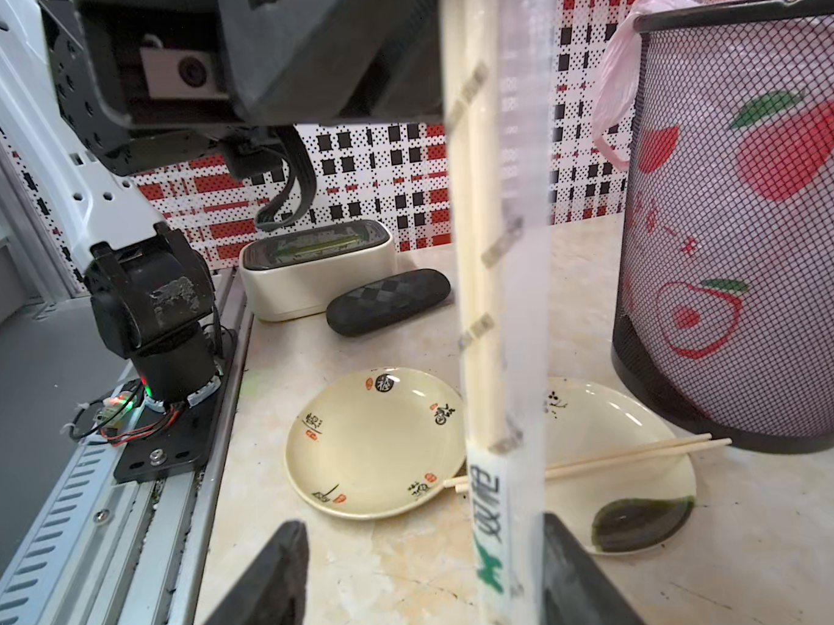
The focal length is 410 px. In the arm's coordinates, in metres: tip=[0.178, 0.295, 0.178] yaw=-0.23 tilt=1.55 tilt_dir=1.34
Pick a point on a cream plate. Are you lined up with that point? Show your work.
Cream plate: at (604, 416)
Spot straight below the gripper: below the image
Gap right in the image: about 0.153 m
Gap up in the image: about 0.210 m
Image right, in the arm's axes = (cos(yaw), sin(yaw)) = (cos(-0.23), sin(-0.23)) = (0.974, -0.228)
Image up, in the arm's axes = (-sin(yaw), cos(yaw)) = (0.228, 0.974)
Move = gap right * image right + gap up * image up = 0.153 * (0.974, -0.228) + 0.210 * (0.228, 0.974) = (0.197, 0.170) m
Goal = tip + move = (0.178, 0.295) + (0.197, 0.170) = (0.375, 0.465) m
Distance to move = sqrt(0.197^2 + 0.170^2) = 0.260 m
Lined up (within 0.02 m)? 0.260 >= 0.02, so no
